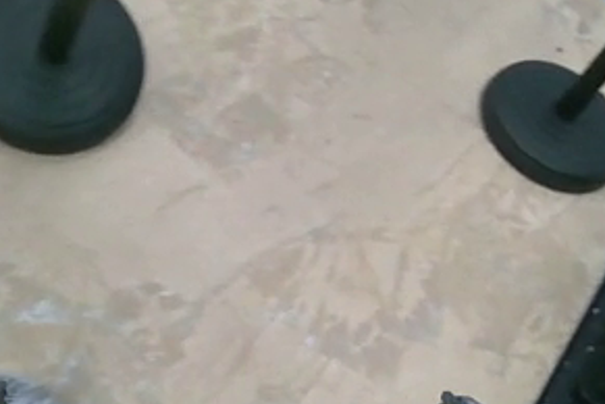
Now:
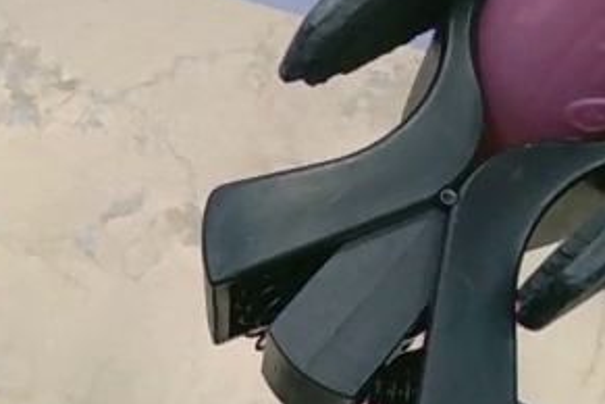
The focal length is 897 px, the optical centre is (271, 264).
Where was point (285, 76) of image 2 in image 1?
moved
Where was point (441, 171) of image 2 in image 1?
moved
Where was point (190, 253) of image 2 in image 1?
out of view
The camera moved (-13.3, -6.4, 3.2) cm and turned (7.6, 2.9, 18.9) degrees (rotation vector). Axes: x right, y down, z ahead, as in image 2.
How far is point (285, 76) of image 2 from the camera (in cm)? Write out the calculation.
Match in image 1: it moved, so can't triangulate
Depth ≈ 13.5 cm
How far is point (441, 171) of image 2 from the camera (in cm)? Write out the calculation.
Match in image 1: it moved, so can't triangulate
Depth ≈ 13.1 cm
